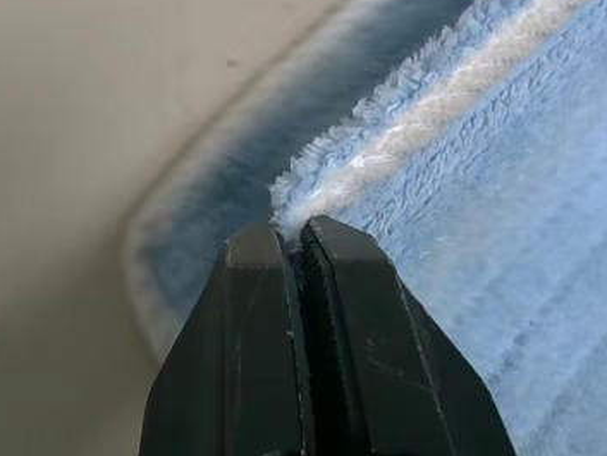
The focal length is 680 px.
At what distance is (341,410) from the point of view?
0.066 meters

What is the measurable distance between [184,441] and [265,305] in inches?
0.69

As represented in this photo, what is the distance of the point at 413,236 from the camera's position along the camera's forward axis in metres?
0.127

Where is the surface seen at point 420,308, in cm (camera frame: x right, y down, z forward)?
(1.2, 0.9, 7.5)

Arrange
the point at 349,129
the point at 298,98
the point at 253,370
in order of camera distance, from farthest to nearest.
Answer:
1. the point at 298,98
2. the point at 349,129
3. the point at 253,370

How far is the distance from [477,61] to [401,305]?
61mm

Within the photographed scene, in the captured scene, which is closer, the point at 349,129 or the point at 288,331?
the point at 288,331

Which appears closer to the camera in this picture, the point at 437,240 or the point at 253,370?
the point at 253,370

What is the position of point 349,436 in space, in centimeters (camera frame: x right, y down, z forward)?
(0.4, 1.9, 6.3)

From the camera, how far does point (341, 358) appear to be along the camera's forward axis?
0.068 meters

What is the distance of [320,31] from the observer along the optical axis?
0.170m

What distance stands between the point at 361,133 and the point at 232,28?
7.5 cm

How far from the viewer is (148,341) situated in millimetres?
143

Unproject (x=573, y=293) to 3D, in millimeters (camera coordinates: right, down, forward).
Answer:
(53, 13, 142)

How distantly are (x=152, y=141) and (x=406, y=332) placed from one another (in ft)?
0.335

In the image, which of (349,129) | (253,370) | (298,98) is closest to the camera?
(253,370)

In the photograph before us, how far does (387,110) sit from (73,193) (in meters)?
0.078

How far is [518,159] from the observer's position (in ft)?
0.442

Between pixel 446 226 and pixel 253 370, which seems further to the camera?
pixel 446 226

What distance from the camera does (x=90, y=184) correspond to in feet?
0.500

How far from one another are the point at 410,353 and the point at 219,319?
2.0cm

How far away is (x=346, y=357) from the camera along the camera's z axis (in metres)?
0.068

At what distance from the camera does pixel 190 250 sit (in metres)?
0.146
